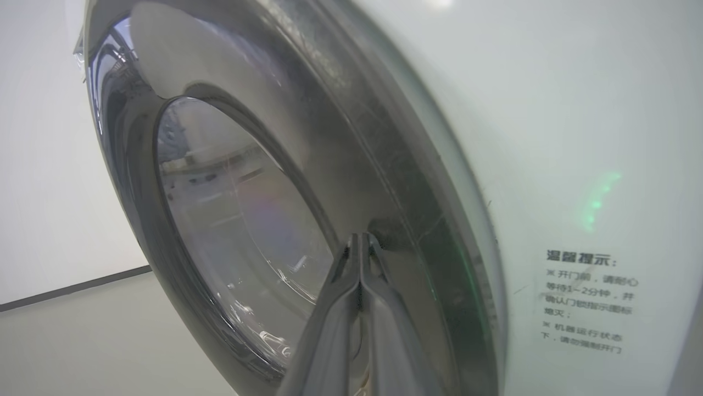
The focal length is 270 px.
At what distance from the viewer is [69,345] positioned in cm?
89.4

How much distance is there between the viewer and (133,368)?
754 millimetres

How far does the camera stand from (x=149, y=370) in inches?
28.97

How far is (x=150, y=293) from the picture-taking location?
3.731 feet

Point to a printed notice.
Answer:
(587, 296)

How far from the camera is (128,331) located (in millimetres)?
926

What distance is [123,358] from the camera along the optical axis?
80.2 cm

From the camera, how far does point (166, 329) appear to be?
888 mm

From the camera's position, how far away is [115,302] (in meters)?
1.113

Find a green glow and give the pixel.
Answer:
(598, 198)
